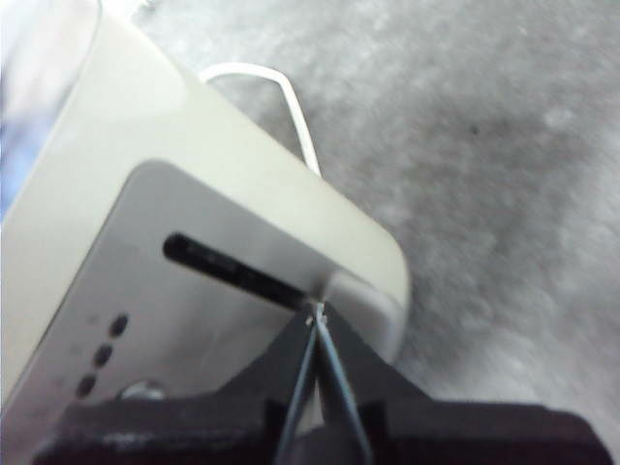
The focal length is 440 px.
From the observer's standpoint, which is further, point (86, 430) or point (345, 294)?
point (345, 294)

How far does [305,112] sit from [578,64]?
18.4 centimetres

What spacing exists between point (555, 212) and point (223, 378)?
0.15 meters

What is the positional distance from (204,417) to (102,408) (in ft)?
0.04

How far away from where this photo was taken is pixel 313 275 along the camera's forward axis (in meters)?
0.14

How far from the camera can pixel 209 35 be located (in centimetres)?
51.7

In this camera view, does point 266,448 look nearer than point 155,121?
Yes

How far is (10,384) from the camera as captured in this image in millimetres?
89

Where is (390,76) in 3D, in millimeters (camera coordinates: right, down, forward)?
(49, -104, 293)

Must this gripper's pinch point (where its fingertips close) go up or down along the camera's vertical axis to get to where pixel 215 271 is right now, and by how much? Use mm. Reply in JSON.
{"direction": "up", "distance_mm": 19}

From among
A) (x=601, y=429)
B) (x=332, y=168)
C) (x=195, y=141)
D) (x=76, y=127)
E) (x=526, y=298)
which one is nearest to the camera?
(x=76, y=127)

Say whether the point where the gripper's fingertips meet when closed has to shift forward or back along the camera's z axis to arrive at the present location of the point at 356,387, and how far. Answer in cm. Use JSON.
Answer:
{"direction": "back", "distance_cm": 4.0}

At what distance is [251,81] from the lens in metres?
0.41

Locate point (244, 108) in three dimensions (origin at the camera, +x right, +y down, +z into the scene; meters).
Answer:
(-0.067, -0.113, 0.401)

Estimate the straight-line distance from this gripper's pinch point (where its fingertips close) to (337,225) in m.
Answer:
0.05

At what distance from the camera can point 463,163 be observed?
23.1 centimetres

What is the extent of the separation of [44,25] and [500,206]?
0.19 m

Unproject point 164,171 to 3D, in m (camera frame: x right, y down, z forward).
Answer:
(-0.036, -0.014, 0.103)

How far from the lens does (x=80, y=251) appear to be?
0.09 metres

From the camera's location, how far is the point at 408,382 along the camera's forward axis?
8.7cm

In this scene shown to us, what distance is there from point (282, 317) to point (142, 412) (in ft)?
0.27

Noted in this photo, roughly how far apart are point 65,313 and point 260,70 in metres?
0.36

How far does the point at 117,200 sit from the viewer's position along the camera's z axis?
0.10 m

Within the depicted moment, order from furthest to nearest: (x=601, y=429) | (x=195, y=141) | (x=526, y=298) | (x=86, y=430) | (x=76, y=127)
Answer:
(x=526, y=298) → (x=601, y=429) → (x=195, y=141) → (x=76, y=127) → (x=86, y=430)

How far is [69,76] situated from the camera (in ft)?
0.30

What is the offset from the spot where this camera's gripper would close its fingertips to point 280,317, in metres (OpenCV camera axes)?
(-0.013, -0.003, 0.013)
